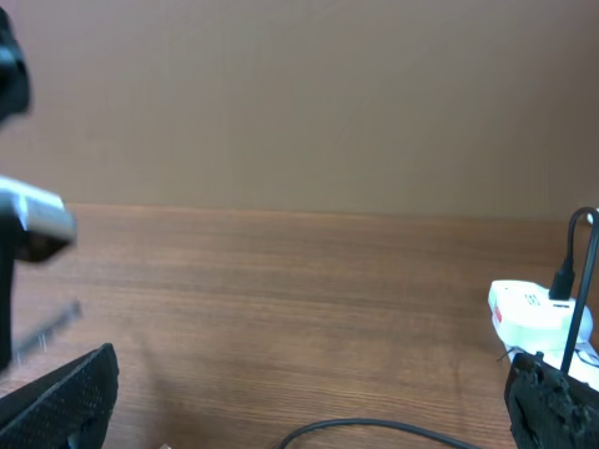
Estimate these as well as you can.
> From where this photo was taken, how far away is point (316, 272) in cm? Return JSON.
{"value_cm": 48.5}
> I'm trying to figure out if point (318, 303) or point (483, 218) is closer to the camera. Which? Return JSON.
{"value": "point (318, 303)"}
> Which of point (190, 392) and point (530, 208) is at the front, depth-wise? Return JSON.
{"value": "point (190, 392)"}
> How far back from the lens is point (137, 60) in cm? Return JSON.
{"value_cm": 58.7}
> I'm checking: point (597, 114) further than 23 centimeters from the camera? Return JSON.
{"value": true}
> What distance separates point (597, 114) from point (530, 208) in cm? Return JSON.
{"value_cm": 15.1}
